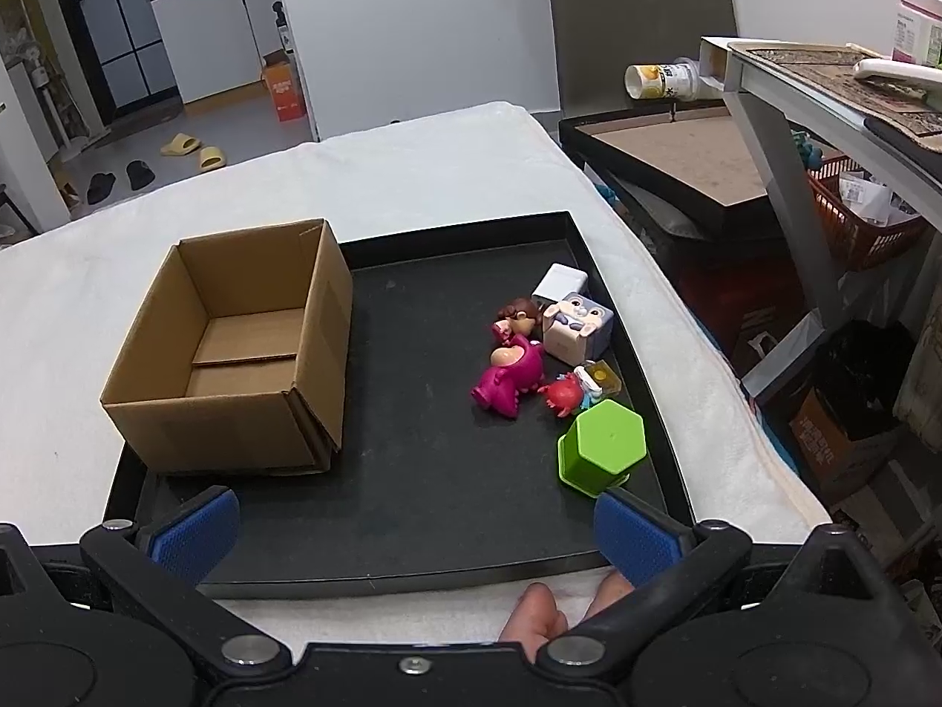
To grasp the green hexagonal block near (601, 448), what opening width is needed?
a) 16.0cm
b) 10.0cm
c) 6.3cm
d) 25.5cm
c)
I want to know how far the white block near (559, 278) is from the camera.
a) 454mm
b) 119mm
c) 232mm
a)
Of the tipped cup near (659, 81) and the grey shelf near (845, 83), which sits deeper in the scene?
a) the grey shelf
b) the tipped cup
b)
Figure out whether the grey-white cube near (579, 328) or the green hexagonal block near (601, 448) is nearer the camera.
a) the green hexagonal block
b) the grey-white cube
a)
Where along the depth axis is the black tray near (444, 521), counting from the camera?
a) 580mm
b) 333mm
b)
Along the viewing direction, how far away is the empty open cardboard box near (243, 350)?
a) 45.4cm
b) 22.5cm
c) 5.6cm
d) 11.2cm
a)
